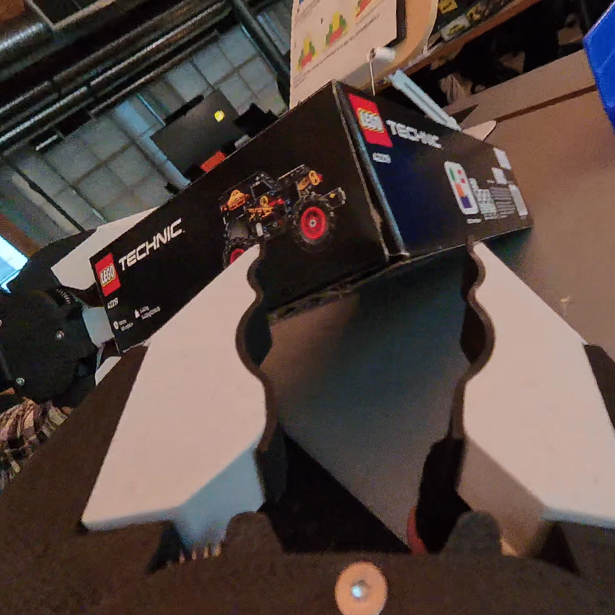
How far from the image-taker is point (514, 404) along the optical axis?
0.242 feet

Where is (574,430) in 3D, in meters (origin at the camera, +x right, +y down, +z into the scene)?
(0.045, 0.020, 0.068)

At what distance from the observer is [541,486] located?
0.202 ft

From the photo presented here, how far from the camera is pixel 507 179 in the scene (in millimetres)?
325

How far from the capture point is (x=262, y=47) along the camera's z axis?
4.361ft

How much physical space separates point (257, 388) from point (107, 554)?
3.1 centimetres

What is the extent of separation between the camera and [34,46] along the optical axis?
447.2cm

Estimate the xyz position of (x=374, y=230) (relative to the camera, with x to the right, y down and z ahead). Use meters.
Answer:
(0.027, -0.029, 0.159)

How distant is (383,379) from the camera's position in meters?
0.334

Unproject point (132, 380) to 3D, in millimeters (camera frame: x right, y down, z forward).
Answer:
(-31, 13, 88)

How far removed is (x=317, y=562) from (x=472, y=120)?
0.760 metres

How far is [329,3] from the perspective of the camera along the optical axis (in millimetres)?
610

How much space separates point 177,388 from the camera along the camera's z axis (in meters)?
0.085

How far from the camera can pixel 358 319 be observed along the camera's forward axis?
1.409ft
